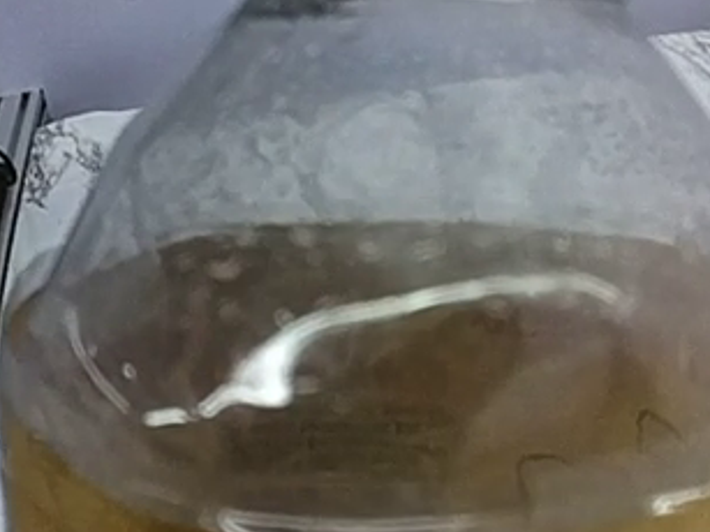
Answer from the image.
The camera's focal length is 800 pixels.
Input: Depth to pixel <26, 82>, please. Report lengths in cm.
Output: About 69.3cm.
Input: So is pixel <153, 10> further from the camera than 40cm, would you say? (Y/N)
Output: Y
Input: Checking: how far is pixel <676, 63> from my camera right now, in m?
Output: Maybe 0.679m.
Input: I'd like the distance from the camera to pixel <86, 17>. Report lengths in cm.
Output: It's about 66.4cm away.
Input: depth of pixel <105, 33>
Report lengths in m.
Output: Around 0.678m.
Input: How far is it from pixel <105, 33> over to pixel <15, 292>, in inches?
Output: The distance is about 11.2in.
